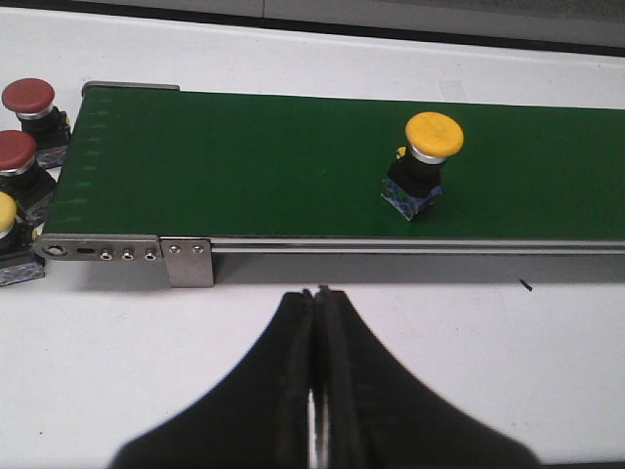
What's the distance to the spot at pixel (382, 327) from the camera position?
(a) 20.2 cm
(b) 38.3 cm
b
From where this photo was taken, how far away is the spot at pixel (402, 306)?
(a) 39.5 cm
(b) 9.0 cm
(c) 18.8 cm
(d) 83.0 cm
a
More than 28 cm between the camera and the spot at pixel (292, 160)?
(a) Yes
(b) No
a
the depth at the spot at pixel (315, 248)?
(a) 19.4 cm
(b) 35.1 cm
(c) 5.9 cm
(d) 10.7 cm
b
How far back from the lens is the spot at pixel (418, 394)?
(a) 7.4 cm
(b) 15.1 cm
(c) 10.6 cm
a
